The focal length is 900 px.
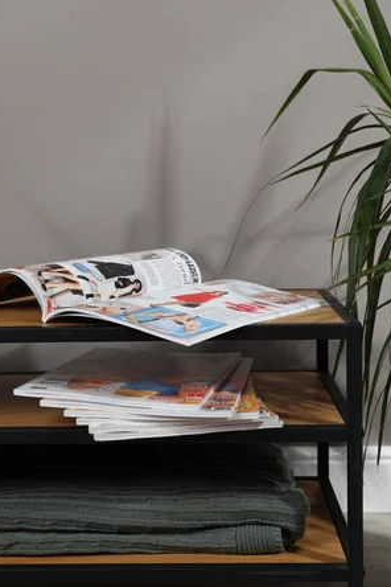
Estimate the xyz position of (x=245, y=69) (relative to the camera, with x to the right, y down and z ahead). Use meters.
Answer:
(0.10, -0.43, 1.74)

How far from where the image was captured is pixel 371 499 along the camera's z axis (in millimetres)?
1835

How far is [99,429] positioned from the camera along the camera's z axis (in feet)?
3.94

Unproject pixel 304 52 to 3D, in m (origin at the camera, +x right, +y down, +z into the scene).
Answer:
(0.21, -0.46, 1.74)

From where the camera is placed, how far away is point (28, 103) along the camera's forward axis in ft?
5.76

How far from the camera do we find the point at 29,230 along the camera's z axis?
5.87ft

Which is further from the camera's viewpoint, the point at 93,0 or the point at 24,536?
the point at 93,0

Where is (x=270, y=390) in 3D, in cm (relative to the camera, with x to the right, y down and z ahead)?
(12, 16, 148)

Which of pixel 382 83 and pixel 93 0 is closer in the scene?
pixel 382 83

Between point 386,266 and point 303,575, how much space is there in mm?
449

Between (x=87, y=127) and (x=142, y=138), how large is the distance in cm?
11

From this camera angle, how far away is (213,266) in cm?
179

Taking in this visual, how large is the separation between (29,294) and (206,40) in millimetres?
625

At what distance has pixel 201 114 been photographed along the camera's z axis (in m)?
1.75

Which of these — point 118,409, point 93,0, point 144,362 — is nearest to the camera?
point 118,409

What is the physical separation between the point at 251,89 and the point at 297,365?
1.82 ft

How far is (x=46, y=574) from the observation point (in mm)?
1270

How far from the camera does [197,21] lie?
1.73 meters

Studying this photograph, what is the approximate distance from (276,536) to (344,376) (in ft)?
1.97

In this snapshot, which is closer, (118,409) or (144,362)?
(118,409)

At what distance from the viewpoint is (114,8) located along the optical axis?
68.2 inches

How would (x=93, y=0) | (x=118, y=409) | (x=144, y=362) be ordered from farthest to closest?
(x=93, y=0) > (x=144, y=362) > (x=118, y=409)

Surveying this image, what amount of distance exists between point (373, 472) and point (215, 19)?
3.12 feet
